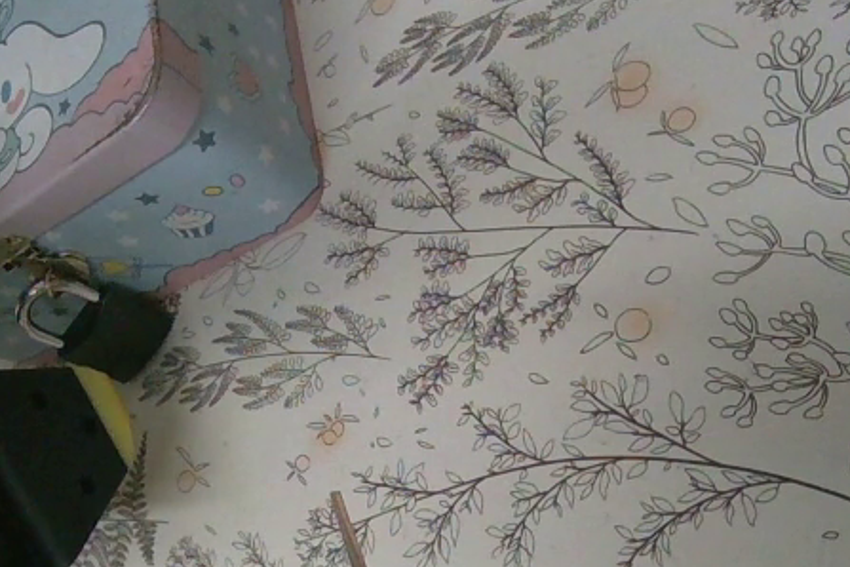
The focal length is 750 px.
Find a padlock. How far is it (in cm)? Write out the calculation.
Pixel: (118, 330)
Endpoints: (22, 297), (159, 348)
Apparent size = sqrt((159 - 22)^2 + (348 - 297)^2) = 146 px
Real size: about 4.7 cm
Distance from the camera = focal length * real size / apparent size = 750 * 4.7 / 146 = 24.1 cm
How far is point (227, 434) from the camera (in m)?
0.255
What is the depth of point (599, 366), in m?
0.190
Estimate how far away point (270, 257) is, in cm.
26.0
